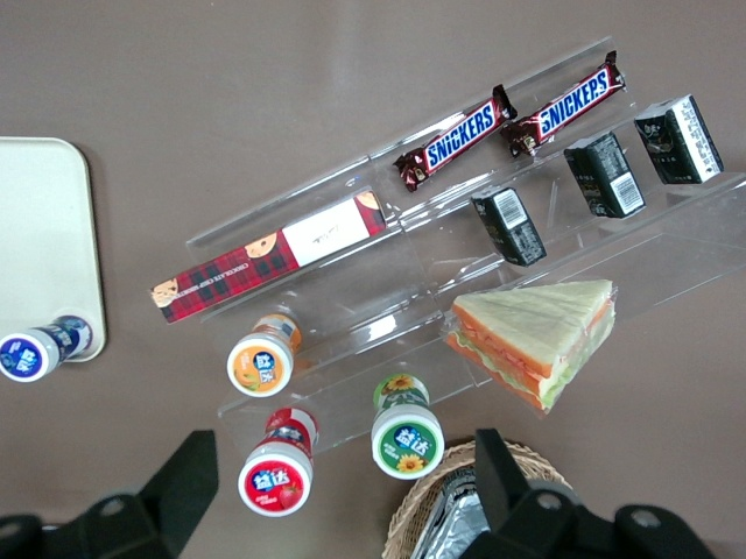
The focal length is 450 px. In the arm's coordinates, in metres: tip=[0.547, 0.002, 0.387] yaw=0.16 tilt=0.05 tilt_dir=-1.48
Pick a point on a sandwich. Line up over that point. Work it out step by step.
Sandwich: pixel (537, 339)
Spot straight below the gripper: (372, 265)
Offset right in the picture ≈ 0.122 m
Offset up in the picture ≈ -0.022 m
Picture right, in the arm's axes = (cos(yaw), sin(yaw)) = (cos(0.16), sin(0.16)) = (0.987, 0.159)
Picture up, in the arm's axes = (-sin(yaw), cos(yaw)) = (-0.159, 0.987)
Move = offset right × picture right + offset up × picture up = 0.122 × (0.987, 0.159) + (-0.022) × (-0.159, 0.987) = (0.124, -0.002) m
New position = tip + move = (0.547, 0.002) + (0.124, -0.002) = (0.671, 0.000) m
Distance to move = √(0.124² + (-0.002)²) = 0.124 m
Lined up to begin with (within 0.02 m)? 0.124 ≥ 0.02, so no
